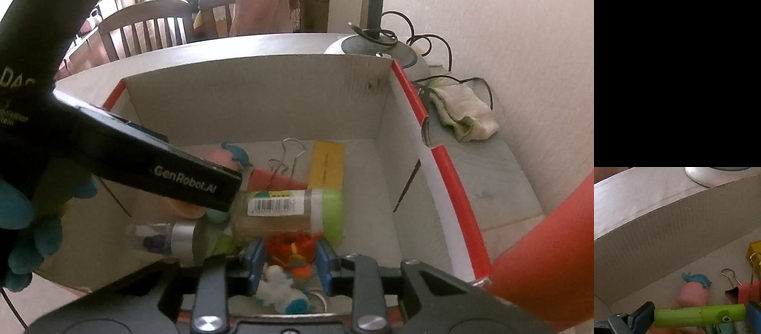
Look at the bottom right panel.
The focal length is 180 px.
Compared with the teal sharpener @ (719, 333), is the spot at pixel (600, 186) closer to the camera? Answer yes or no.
no
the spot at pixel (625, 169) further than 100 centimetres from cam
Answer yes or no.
no
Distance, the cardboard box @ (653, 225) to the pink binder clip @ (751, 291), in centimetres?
11.8 centimetres
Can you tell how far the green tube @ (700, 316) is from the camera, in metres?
0.136 metres
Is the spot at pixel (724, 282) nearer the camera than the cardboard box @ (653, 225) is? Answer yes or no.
no
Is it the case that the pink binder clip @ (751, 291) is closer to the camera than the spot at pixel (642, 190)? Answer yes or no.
yes
